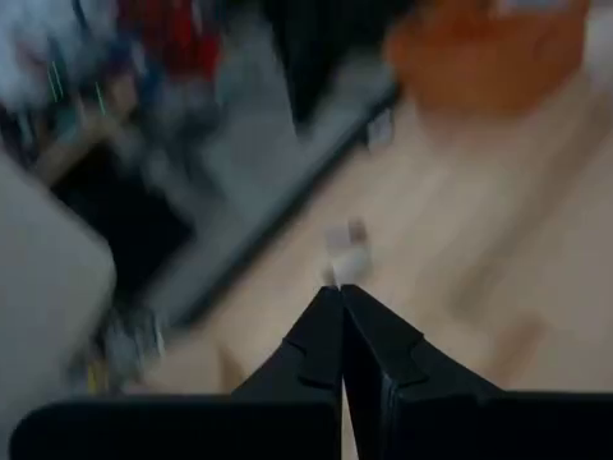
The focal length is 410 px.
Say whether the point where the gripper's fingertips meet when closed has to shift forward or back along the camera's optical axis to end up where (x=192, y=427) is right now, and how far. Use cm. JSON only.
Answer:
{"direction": "back", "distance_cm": 7.5}

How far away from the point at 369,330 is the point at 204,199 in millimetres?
2834

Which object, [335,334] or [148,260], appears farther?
[148,260]

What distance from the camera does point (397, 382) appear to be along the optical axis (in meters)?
0.060

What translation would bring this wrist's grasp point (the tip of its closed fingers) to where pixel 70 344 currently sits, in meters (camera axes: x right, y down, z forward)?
(-0.156, 0.052, 0.145)

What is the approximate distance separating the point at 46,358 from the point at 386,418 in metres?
0.252

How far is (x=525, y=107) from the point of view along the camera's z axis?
41.9cm

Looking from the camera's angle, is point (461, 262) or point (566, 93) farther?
point (566, 93)

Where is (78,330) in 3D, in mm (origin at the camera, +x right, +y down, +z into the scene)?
(-147, 64, 259)

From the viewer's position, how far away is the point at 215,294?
497 millimetres

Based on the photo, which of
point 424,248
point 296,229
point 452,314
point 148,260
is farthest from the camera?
point 148,260

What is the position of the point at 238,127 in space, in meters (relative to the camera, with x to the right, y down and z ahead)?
(-0.567, -0.847, 3.403)

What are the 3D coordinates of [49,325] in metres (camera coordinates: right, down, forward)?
(-0.158, 0.059, 0.247)

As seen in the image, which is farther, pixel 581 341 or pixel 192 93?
pixel 192 93

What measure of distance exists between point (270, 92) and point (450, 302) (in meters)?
3.481

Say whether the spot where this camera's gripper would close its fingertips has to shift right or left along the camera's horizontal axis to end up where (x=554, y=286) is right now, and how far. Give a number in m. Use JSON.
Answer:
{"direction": "right", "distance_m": 0.166}

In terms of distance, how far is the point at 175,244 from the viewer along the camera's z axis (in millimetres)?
2451

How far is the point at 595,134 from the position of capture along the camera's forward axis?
35.8 centimetres

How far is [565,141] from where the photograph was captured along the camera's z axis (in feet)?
1.217

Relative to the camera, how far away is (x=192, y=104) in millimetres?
3685

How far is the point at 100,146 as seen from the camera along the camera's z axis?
2.382m

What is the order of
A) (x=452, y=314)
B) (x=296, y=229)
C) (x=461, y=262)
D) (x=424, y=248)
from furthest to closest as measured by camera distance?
(x=296, y=229), (x=424, y=248), (x=461, y=262), (x=452, y=314)

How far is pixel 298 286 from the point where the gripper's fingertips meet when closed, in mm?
332

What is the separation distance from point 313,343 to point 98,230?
2398 mm

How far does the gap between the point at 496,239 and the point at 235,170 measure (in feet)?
8.656

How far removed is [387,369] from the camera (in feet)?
0.210

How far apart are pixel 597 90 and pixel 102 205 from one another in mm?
2252
